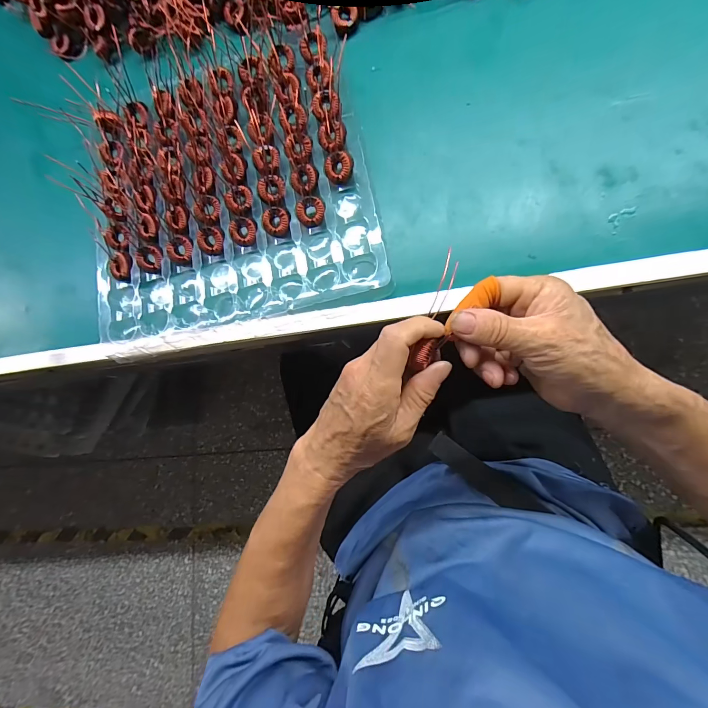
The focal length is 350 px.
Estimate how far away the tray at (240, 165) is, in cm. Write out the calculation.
Edges: (98, 288), (379, 218)
Real size ≈ 28.4 cm
Apparent size = √((379 − 98)² + (288 − 218)²) = 290 px
Depth = focal length × real size / apparent size = 350 × 28.4 / 290 = 34.3 cm
